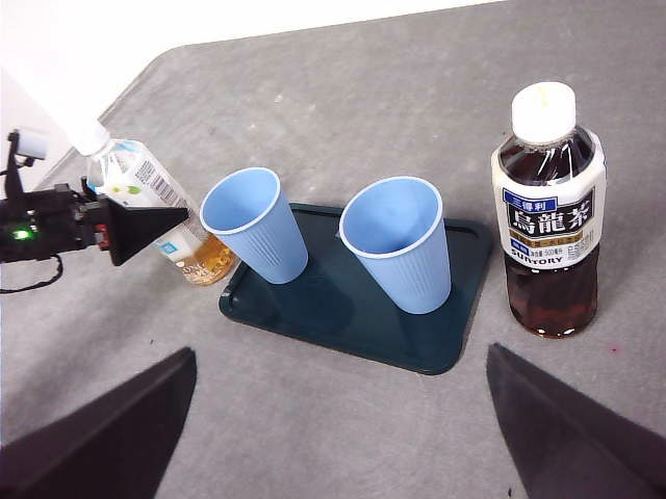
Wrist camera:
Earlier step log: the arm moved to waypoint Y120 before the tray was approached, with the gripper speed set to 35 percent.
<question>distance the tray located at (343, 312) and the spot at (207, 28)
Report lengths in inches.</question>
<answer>29.2</answer>
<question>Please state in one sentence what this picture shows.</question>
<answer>The picture shows two light blue cups on a dark tray, with two labelled drink bottles nearby and a black robotic gripper at the left.</answer>
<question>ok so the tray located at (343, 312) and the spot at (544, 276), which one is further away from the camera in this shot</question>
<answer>tray located at (343, 312)</answer>
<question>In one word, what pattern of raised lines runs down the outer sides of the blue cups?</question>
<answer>Ribbed</answer>
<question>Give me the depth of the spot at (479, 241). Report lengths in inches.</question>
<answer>17.5</answer>
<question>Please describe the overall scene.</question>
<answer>A grey surface holds a dark rectangular tray bearing two empty light blue cups. A bottle of dark liquid with a white cap stands to the right, while a bottle of amber liquid is at the left beside a black robotic gripper. Two dark, blurred gripper fingers extend into the view from the lower corners.</answer>
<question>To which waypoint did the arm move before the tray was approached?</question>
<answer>Waypoint Y120</answer>
